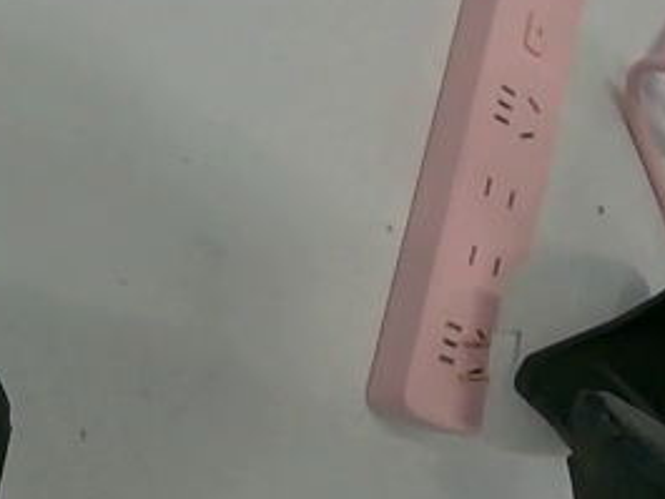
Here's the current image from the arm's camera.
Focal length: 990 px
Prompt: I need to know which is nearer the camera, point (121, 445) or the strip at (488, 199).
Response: point (121, 445)

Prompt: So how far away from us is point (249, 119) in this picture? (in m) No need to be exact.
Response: approx. 0.36 metres

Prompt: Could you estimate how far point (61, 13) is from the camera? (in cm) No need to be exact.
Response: approx. 32 centimetres

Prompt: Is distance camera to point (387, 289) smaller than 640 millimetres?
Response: yes

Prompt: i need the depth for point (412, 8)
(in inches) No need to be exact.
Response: approx. 16 inches

